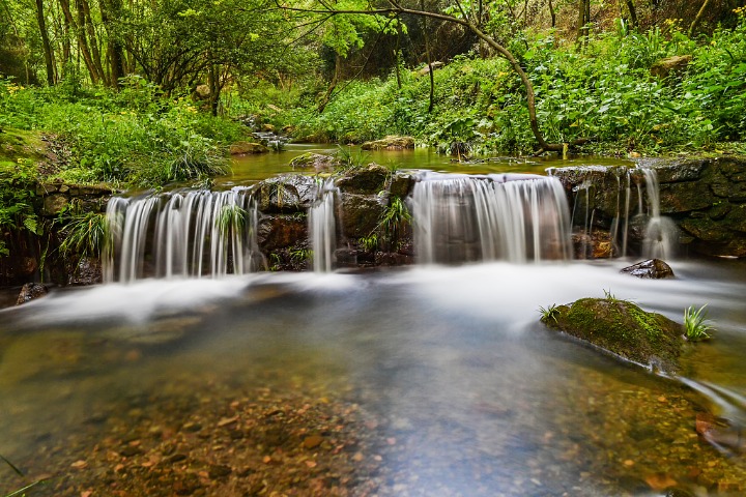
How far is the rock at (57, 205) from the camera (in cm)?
565.6
